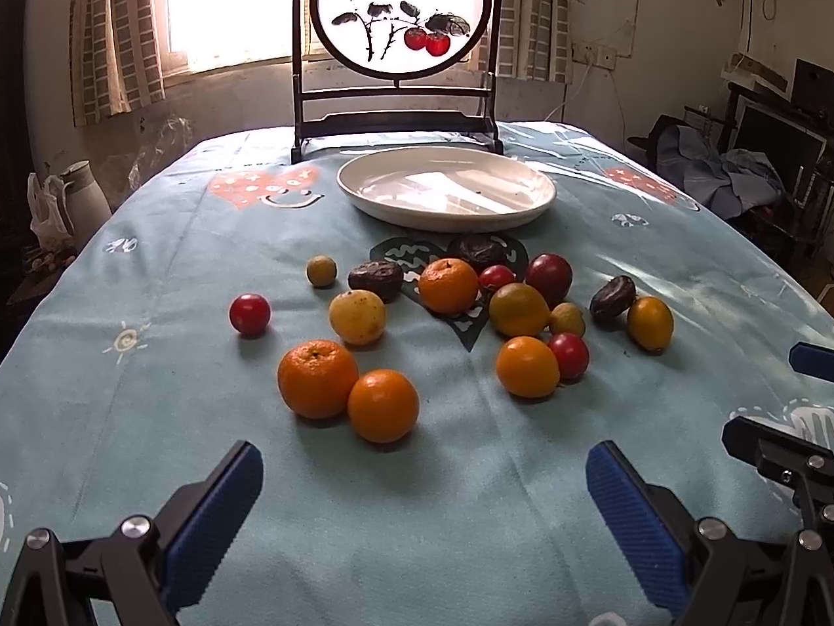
I'm wondering whether the small orange near <450, 287> is less wide than 81 millimeters. Write 1 for yes and 0 for no.
1

Could you check which is nearer to the camera, the yellow fruit near <355, 316> or the white plate?
The yellow fruit

the small orange near <450, 287> vs the orange fruit near <315, 372>, which is further away
The small orange

For my lab report, what is the width of the yellow fruit near <355, 316>?
37 millimeters

